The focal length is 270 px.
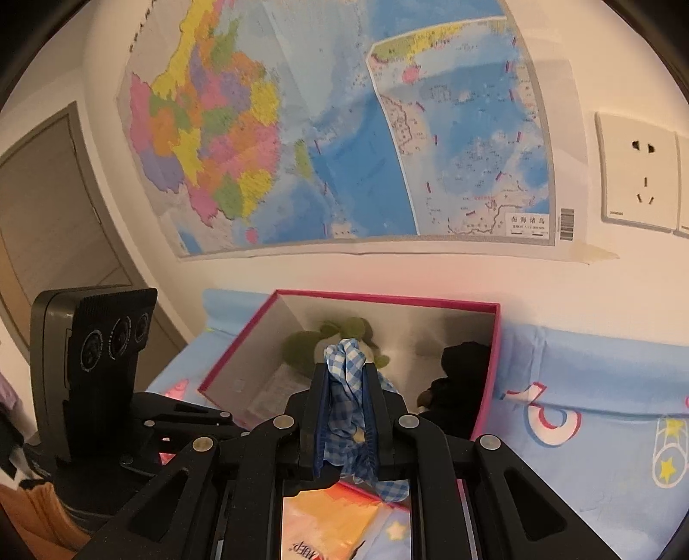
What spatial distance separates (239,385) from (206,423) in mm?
190

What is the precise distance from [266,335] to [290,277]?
0.362 ft

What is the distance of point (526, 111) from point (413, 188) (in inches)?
4.91

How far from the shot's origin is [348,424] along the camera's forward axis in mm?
118

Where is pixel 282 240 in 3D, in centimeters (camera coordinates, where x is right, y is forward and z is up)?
(-9.1, 36.4, 8.8)

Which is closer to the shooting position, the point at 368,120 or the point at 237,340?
the point at 368,120

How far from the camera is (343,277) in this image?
348 millimetres

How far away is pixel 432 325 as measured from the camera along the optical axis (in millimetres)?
257

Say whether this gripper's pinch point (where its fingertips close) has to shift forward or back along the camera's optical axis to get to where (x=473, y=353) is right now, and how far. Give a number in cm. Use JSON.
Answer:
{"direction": "forward", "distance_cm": 6.2}

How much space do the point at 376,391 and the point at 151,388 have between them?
0.590 meters

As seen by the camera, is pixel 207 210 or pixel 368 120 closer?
pixel 368 120

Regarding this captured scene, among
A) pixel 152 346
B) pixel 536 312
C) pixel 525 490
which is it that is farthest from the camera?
pixel 152 346

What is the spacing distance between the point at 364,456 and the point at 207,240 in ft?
1.763

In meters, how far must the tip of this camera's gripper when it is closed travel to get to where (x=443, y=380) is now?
0.157

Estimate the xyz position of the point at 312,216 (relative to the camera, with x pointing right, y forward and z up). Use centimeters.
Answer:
(-4.1, 30.4, 10.2)

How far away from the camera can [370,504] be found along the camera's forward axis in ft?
0.514

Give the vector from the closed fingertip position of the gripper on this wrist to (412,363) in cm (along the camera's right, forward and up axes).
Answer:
(7.6, 17.0, -3.5)

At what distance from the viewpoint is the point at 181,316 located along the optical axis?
50.14 inches

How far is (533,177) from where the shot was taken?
0.491 ft

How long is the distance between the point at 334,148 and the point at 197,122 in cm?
26.1

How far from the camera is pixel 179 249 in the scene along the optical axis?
66.1 cm

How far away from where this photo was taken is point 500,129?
0.465ft

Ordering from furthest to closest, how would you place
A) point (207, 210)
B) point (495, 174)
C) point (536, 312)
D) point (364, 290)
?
point (207, 210)
point (364, 290)
point (536, 312)
point (495, 174)

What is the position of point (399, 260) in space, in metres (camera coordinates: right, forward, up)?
(0.056, 0.280, 0.045)

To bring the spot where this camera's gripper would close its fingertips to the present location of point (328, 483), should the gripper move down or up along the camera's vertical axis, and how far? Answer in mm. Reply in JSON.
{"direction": "down", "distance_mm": 58}

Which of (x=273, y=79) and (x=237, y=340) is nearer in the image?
(x=273, y=79)

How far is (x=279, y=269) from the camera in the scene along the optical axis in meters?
0.419
